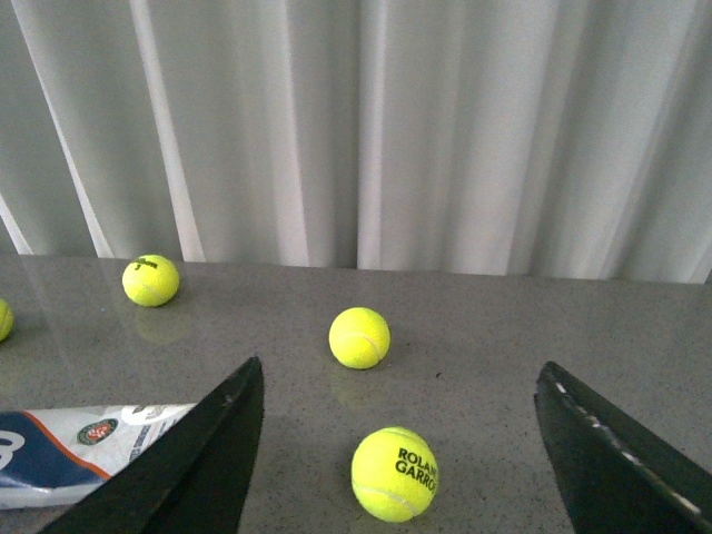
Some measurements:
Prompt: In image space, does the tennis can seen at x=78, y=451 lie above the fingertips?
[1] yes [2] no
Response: 2

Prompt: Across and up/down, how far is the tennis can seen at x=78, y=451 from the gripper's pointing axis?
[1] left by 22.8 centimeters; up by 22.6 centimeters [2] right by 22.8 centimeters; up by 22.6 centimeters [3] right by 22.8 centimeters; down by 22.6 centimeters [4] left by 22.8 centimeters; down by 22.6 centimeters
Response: 4

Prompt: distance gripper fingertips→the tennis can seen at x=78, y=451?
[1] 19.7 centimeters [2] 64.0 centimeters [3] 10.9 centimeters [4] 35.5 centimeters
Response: 4

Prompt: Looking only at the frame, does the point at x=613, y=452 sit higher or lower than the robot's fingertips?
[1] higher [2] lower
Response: 2

